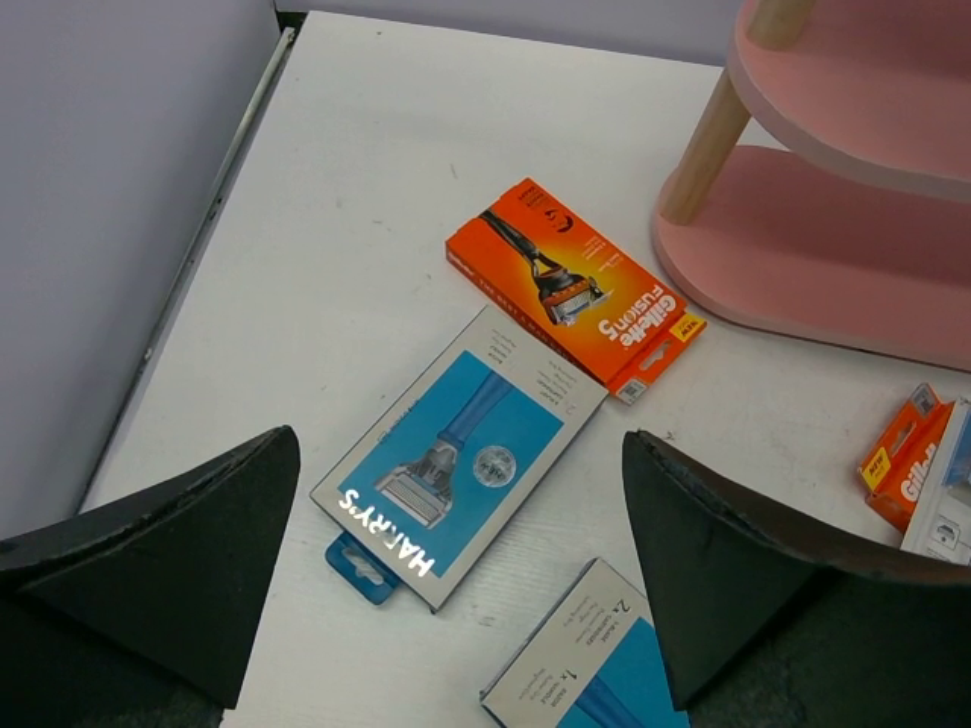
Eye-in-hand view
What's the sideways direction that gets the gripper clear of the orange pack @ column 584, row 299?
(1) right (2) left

2

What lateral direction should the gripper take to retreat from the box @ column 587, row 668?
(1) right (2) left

2

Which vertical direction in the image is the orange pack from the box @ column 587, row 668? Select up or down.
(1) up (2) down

1

